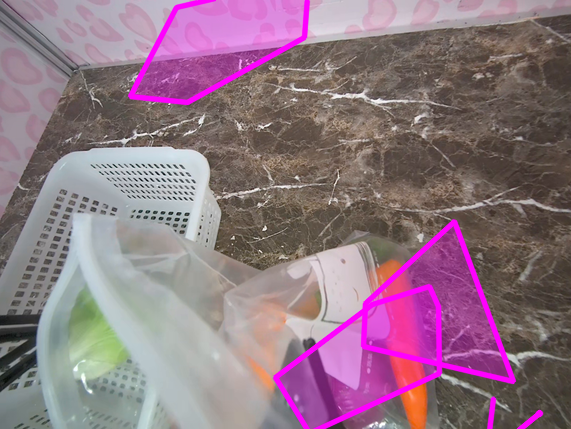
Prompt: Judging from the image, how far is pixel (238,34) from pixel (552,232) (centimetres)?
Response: They're about 61.1 cm apart.

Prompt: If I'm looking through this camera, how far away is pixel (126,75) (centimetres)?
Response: Maybe 58.8 cm.

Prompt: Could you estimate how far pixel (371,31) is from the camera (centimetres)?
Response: 42.9 cm.

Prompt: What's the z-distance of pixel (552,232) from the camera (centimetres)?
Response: 26.4 cm or so.

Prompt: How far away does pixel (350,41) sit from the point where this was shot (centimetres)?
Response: Estimated at 43.5 cm.

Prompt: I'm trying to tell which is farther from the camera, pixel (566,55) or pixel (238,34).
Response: Pixel (238,34) lies farther out.

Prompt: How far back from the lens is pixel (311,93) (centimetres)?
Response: Around 42.4 cm.

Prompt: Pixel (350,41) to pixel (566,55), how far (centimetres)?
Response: Close to 31.6 cm.

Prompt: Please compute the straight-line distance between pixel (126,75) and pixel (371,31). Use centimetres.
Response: I'd say 55.2 cm.

